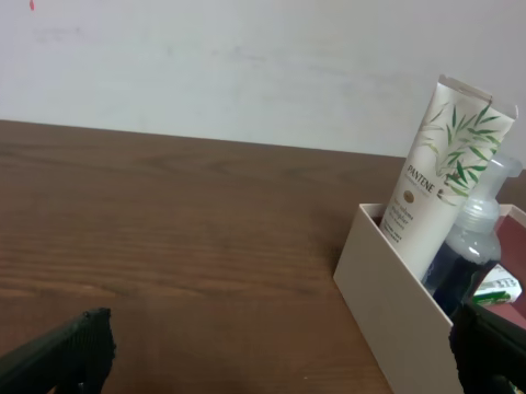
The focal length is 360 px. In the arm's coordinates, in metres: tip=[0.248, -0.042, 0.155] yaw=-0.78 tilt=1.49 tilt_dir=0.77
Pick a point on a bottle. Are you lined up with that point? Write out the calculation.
Bottle: at (476, 236)
Spot straight below the gripper: below the picture
Offset right in the picture: about 0.173 m
Offset up in the picture: about 0.159 m
Picture right, in the arm's axes = (cos(yaw), sin(yaw)) = (cos(-0.78), sin(-0.78)) = (0.711, -0.703)
Picture up, in the arm's axes = (-sin(yaw), cos(yaw)) = (0.703, 0.711)
Move = offset right * picture right + offset up * picture up = 0.173 * (0.711, -0.703) + 0.159 * (0.703, 0.711) = (0.235, -0.009) m
Target = tip + move = (0.248, -0.042) + (0.235, -0.009) = (0.483, -0.051) m
Distance to move = sqrt(0.235^2 + (-0.009)^2) = 0.235 m
Lined up (within 0.02 m)? 0.235 >= 0.02, so no
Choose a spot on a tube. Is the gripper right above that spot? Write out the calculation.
Tube: at (446, 159)
Spot straight below the gripper: below the picture
Offset right in the picture: about 0.120 m
Offset up in the picture: about 0.157 m
Picture right, in the arm's axes = (cos(yaw), sin(yaw)) = (cos(-0.78), sin(-0.78)) = (0.711, -0.703)
Picture up, in the arm's axes = (-sin(yaw), cos(yaw)) = (0.703, 0.711)
Move = offset right * picture right + offset up * picture up = 0.120 * (0.711, -0.703) + 0.157 * (0.703, 0.711) = (0.196, 0.027) m
Target = tip + move = (0.248, -0.042) + (0.196, 0.027) = (0.444, -0.015) m
Distance to move = sqrt(0.196^2 + 0.027^2) = 0.198 m
Lined up (within 0.02 m)? 0.198 >= 0.02, so no
